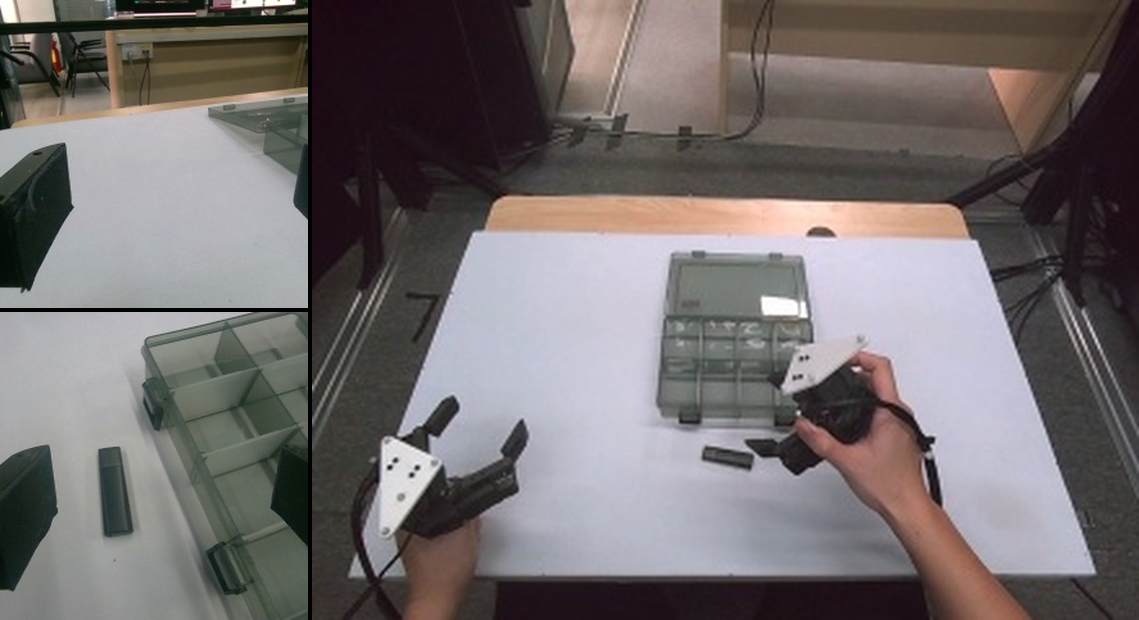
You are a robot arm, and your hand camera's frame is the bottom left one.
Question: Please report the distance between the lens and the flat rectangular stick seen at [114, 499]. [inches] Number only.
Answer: 7.0

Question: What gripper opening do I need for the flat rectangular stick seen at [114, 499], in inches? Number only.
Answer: 0.7

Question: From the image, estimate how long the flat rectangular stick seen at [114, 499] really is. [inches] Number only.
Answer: 2.3

